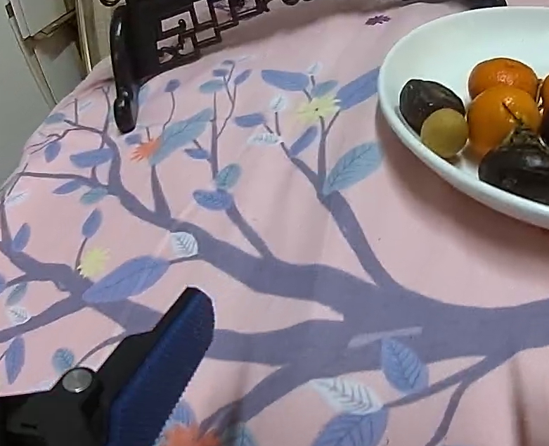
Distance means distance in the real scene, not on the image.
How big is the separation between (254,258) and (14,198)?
0.24 meters

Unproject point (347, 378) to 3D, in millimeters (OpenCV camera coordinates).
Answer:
(26, 62, 161)

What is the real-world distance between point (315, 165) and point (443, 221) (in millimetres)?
86

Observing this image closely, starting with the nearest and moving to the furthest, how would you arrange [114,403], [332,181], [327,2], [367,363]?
[114,403], [367,363], [332,181], [327,2]

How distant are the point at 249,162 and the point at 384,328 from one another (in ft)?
0.47

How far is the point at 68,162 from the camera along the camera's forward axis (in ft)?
1.12

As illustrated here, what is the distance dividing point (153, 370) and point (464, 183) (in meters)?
0.14

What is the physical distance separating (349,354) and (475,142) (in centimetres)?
12.1

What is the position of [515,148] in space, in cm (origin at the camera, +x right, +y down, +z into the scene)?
(10.1, -3.0, 16.0)

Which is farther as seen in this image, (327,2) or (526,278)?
(327,2)

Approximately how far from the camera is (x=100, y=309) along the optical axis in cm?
22.2

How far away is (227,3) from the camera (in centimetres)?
37.7

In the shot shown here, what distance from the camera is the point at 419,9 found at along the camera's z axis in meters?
0.39

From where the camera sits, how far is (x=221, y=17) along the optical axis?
0.39m

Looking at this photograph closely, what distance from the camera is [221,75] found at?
36.4 cm

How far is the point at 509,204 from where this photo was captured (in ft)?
0.51

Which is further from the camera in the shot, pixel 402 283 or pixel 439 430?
pixel 402 283

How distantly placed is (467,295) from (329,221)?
0.08 m

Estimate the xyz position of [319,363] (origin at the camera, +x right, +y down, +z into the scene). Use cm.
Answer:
(1.6, 5.7, 16.9)

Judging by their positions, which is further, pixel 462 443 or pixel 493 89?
pixel 493 89

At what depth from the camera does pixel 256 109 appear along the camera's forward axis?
1.031 feet

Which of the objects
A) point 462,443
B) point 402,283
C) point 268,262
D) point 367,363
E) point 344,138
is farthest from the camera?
point 344,138

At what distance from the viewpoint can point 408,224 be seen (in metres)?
0.20
